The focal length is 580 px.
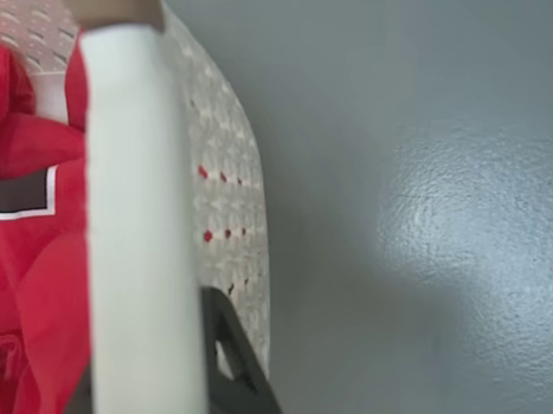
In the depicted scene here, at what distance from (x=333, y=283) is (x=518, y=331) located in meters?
0.056

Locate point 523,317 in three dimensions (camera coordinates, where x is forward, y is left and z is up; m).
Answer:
(0.192, -0.073, -0.034)

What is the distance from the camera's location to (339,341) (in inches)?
7.99

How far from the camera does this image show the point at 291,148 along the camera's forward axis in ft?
0.673

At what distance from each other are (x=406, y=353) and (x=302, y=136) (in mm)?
79

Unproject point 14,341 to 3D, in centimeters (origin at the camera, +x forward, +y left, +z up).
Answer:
(16.8, 8.1, -4.2)

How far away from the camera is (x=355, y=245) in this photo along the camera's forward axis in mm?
201

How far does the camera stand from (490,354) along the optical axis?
0.194 metres

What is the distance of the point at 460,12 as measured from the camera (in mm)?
197

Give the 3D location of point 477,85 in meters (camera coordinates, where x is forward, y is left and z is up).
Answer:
(0.196, -0.059, 0.036)

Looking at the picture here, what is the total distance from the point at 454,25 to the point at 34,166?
0.447 feet

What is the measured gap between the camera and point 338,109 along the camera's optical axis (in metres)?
0.203

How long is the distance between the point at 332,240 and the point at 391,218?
0.020 metres

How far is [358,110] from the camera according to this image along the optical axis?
20.2cm

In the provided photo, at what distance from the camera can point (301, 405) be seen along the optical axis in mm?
205

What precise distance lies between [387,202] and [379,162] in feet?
0.043

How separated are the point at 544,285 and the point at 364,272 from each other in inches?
2.00

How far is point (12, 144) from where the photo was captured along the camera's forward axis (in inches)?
6.85
